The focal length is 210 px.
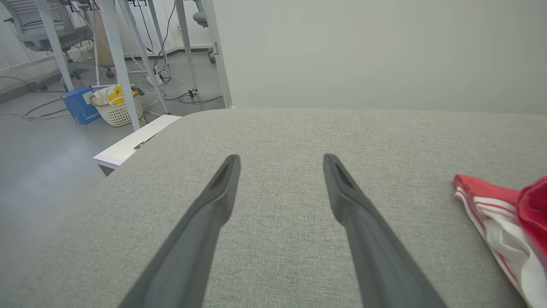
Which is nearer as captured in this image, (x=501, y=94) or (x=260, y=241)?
(x=260, y=241)

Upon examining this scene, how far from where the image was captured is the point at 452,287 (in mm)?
156

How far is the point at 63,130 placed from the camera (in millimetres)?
1405

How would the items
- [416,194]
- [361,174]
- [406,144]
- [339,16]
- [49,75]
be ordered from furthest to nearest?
[49,75] → [339,16] → [406,144] → [361,174] → [416,194]

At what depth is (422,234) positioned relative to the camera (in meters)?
0.19

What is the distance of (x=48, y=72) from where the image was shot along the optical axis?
2.24 metres

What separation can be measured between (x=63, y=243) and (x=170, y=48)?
123.29 inches

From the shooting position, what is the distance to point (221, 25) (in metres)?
0.60

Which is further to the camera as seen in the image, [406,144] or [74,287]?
[406,144]

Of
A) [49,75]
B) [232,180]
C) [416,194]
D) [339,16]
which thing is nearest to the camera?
[232,180]

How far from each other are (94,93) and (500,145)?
1835 millimetres

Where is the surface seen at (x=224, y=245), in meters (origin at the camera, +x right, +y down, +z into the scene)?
(-0.047, 0.097, 0.201)

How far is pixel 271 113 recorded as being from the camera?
1.427ft

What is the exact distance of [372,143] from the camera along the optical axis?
0.30 m

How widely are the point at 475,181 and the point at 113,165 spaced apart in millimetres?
891

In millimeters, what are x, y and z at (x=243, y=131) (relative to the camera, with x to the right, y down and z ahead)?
(-51, -27, 369)

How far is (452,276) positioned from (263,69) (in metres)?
0.63

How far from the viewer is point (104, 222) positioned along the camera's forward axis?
0.782 feet

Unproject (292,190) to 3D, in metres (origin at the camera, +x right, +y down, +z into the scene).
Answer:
(0.023, 0.052, 0.246)

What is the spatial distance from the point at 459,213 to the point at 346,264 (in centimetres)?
13.1

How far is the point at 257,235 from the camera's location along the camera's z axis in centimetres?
20.6

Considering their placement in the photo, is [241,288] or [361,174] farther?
[361,174]

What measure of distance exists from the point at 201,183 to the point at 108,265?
12.2cm
